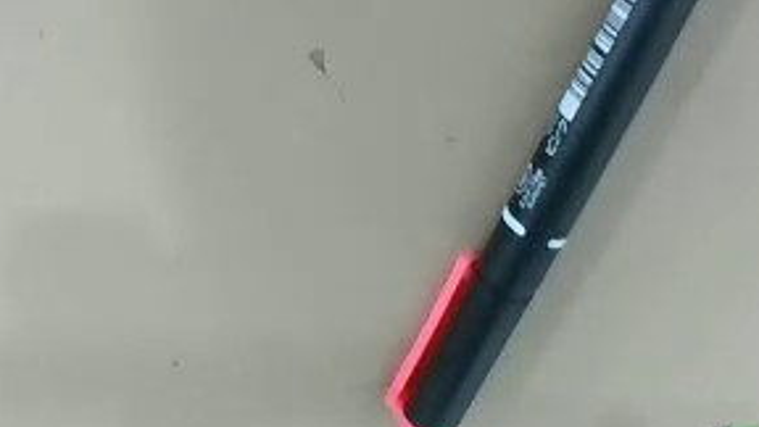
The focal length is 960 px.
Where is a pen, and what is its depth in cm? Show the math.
Pixel: (491, 283)
Edge pixels: (580, 65), (642, 100)
Span in the image = √((642 - 580)² + (100 - 65)²) = 71 px
Real span ≈ 1.0 cm
Distance = focal length × real span / span in the image = 960 × 1.0 / 71 = 13.5 cm
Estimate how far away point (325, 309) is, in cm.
16.1
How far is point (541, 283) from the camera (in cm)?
15.8
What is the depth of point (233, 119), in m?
0.14
